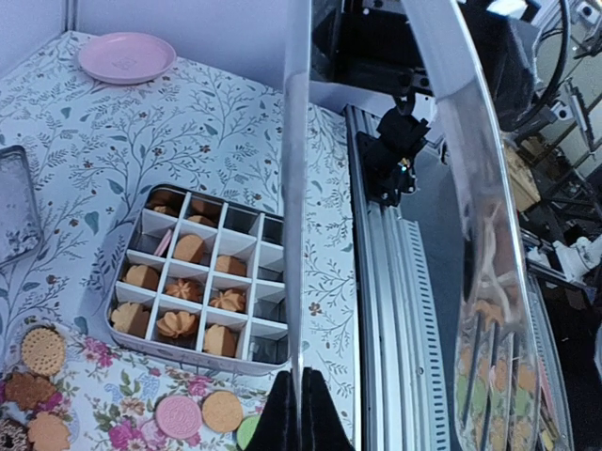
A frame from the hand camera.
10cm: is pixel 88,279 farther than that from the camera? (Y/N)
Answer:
Y
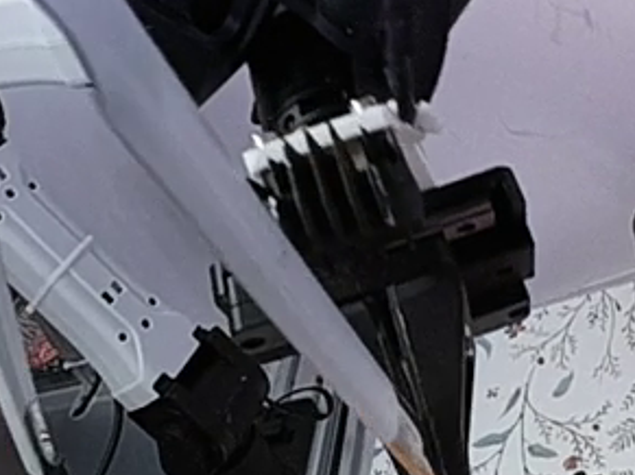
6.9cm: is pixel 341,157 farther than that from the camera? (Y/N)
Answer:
Y
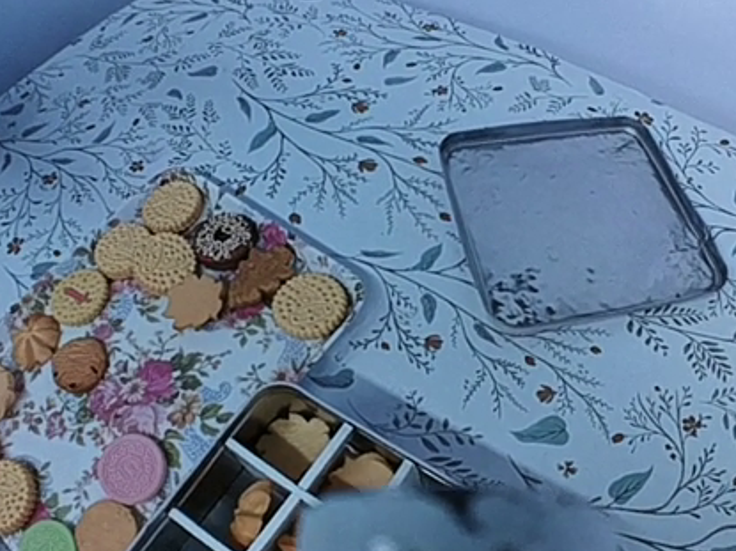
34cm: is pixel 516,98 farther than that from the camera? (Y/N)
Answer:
Y
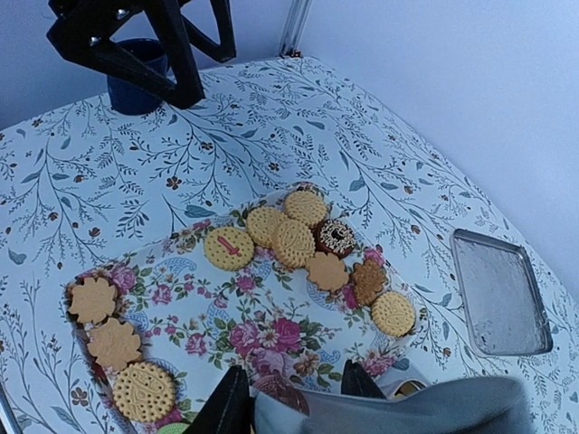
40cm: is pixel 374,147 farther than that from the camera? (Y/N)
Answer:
Y
